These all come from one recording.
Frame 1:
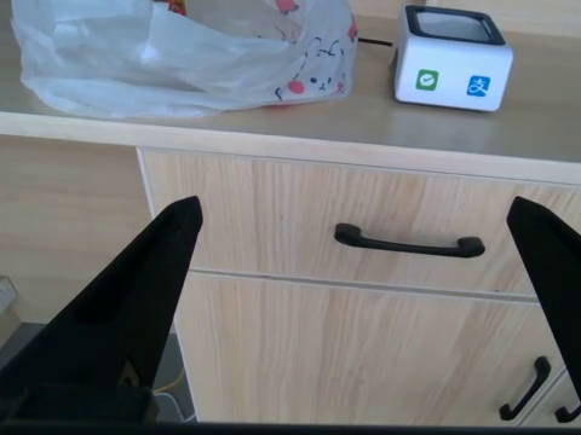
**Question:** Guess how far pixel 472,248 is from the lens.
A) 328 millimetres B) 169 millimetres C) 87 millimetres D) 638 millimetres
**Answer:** A)

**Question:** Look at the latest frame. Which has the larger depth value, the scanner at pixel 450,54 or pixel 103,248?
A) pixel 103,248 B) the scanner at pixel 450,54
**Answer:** A)

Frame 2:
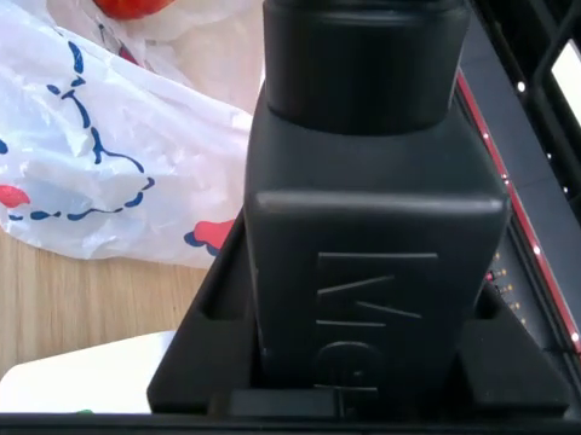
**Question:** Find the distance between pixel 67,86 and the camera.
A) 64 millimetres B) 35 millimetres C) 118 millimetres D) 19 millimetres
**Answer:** C)

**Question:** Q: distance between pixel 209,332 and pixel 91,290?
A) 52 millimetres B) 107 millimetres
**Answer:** B)

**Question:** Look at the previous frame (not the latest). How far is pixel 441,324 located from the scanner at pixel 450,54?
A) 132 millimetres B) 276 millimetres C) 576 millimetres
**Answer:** B)

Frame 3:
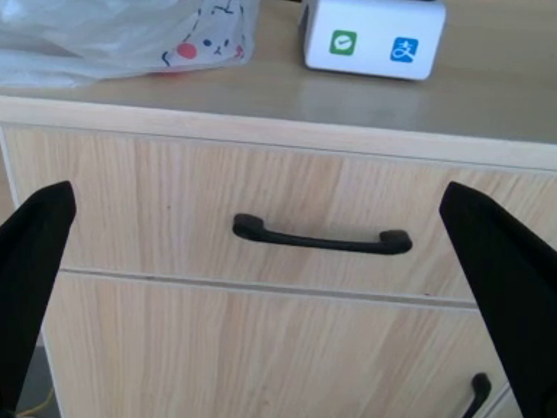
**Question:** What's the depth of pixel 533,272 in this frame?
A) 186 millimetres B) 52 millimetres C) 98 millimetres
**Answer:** C)

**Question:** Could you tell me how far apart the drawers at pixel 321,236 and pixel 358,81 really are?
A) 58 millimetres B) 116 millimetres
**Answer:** B)

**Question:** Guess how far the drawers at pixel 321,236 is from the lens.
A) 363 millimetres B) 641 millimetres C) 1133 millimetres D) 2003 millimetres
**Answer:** A)

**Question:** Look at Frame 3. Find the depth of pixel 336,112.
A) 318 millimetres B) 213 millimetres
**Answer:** A)

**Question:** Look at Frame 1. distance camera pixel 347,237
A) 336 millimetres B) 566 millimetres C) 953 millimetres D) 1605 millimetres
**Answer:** A)

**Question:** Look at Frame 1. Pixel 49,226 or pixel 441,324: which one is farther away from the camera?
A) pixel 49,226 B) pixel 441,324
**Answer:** A)

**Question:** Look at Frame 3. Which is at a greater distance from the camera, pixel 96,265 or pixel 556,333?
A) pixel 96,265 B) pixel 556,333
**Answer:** A)

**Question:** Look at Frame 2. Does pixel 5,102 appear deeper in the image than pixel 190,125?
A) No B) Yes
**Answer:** A)

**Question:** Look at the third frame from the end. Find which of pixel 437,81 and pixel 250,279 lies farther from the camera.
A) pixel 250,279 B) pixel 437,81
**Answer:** A)

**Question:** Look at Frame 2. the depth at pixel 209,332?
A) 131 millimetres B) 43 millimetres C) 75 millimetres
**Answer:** C)

